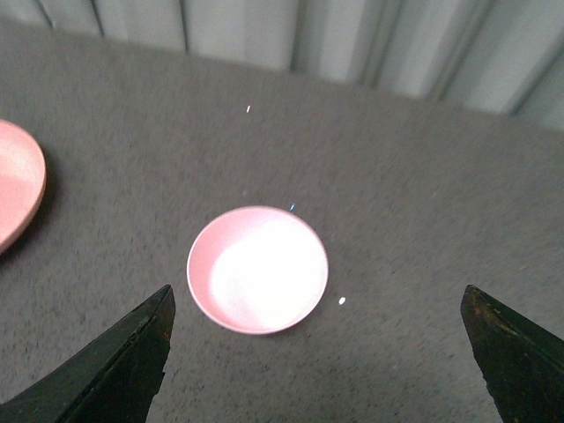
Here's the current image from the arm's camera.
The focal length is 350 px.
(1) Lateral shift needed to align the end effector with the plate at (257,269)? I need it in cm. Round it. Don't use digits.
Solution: Left by three centimetres.
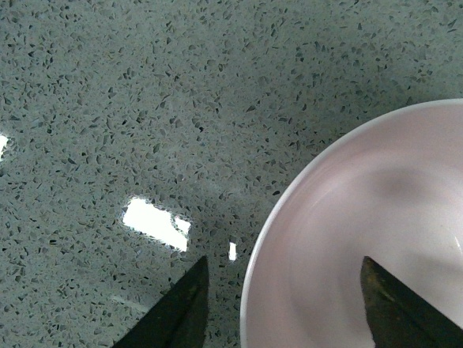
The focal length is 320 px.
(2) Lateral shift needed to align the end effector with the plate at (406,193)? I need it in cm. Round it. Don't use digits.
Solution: Right by five centimetres.
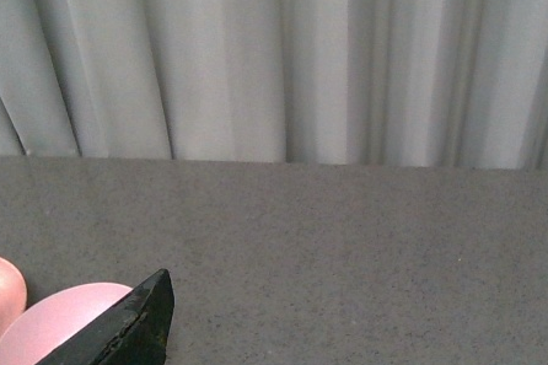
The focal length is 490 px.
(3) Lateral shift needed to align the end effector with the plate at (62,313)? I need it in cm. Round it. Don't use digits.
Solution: Left by twenty-four centimetres.
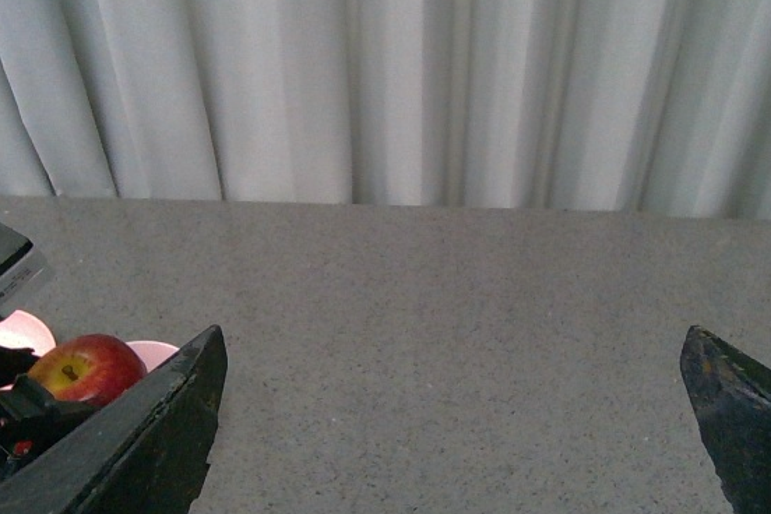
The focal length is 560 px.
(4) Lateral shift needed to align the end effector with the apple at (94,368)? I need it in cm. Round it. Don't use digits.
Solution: Left by twenty centimetres.
